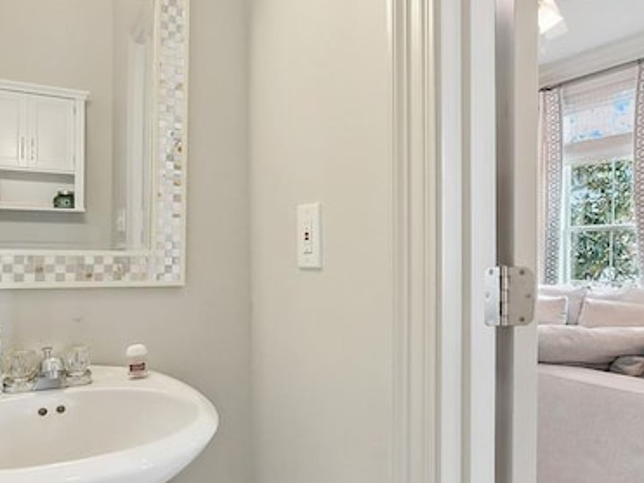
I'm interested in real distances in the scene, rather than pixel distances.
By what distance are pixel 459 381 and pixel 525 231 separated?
9.7 inches

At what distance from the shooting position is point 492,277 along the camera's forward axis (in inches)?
30.0

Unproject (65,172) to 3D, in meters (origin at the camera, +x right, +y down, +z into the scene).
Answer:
(-0.55, -0.15, 1.03)

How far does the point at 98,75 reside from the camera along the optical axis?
107cm

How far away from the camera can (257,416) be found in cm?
118

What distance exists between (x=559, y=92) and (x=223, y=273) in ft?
13.8

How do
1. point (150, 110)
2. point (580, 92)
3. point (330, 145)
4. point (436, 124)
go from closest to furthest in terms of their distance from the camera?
point (436, 124), point (330, 145), point (150, 110), point (580, 92)

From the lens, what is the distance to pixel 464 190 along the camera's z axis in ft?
2.43

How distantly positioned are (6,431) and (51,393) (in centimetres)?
9

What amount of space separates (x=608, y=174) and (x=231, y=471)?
4.09m

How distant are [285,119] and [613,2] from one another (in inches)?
129

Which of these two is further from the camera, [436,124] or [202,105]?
[202,105]

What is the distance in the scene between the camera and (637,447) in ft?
5.67

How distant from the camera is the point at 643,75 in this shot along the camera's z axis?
395 cm

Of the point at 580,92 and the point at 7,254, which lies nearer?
the point at 7,254

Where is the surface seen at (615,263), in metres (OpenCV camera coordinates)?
(2.26, 0.17, 4.20)

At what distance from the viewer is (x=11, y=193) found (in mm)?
978

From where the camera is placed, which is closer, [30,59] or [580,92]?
[30,59]

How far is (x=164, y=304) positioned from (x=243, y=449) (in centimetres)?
41

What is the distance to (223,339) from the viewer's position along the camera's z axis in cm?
119

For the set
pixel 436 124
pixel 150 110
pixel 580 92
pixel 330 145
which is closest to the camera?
pixel 436 124

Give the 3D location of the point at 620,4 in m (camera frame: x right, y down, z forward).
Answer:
(1.88, -1.51, 3.46)

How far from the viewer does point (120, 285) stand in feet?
3.47
